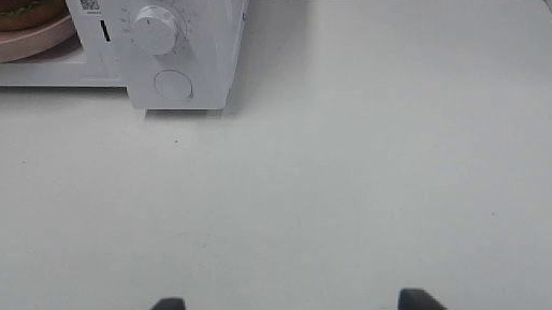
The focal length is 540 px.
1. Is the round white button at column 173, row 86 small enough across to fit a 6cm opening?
yes
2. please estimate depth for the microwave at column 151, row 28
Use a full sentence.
The camera sees the microwave at column 151, row 28 at a depth of 43.3cm.
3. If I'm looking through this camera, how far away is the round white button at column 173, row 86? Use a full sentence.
Relative to the camera, the round white button at column 173, row 86 sits at a depth of 49.4cm.
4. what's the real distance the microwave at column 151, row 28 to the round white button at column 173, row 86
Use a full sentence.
The microwave at column 151, row 28 and the round white button at column 173, row 86 are 7.1cm apart.
